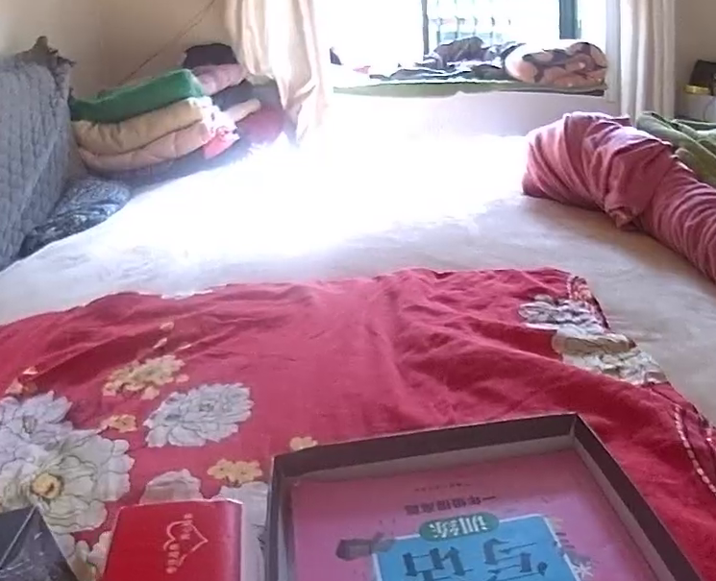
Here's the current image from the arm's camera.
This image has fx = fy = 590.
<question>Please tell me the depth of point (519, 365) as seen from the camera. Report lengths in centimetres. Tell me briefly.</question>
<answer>Maybe 50.2 cm.</answer>
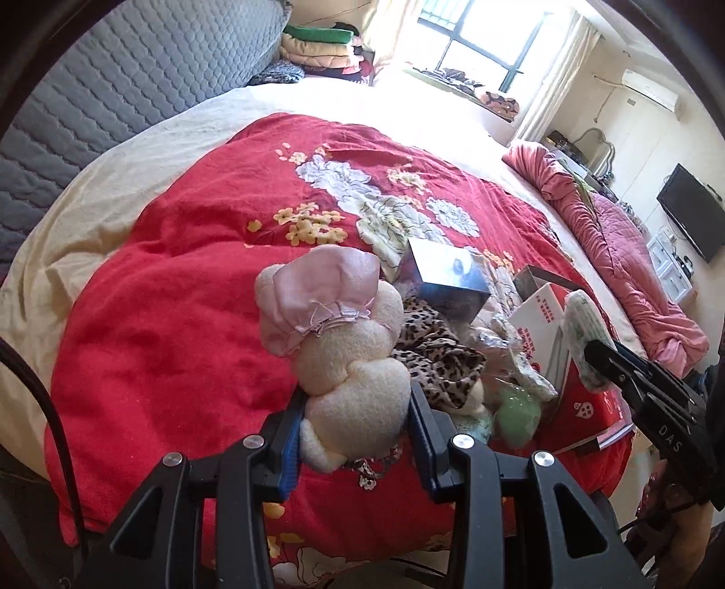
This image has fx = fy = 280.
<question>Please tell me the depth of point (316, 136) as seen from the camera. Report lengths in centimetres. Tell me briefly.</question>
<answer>Maybe 48.3 cm.</answer>
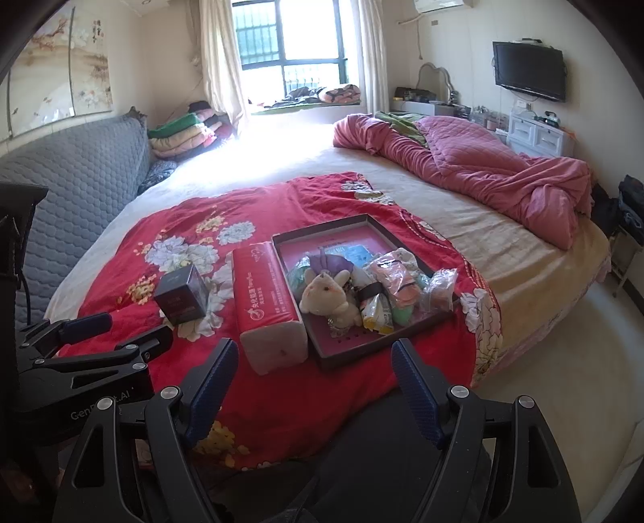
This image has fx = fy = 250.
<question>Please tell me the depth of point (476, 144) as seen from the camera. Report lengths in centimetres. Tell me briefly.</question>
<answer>Maybe 70.6 cm.</answer>
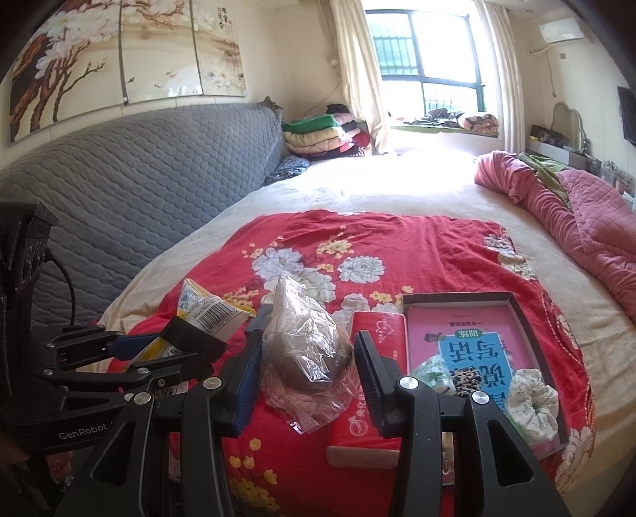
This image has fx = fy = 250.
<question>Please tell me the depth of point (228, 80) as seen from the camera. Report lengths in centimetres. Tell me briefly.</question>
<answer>Maybe 132.8 cm.</answer>
